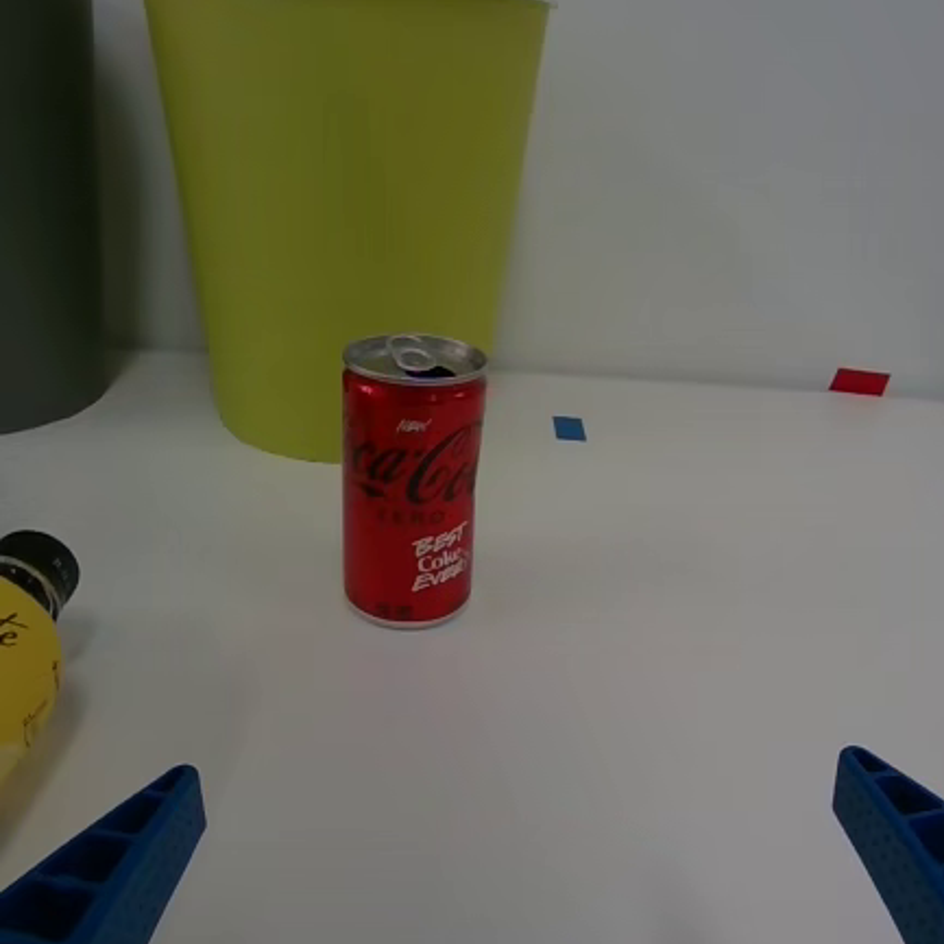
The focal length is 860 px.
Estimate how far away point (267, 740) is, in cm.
27.9
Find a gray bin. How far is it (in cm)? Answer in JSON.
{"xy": [42, 186], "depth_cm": 42.6}
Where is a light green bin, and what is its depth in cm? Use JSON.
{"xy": [336, 195], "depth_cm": 39.0}
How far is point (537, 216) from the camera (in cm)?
58.0
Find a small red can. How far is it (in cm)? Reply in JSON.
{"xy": [415, 480], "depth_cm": 30.3}
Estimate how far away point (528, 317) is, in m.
0.619
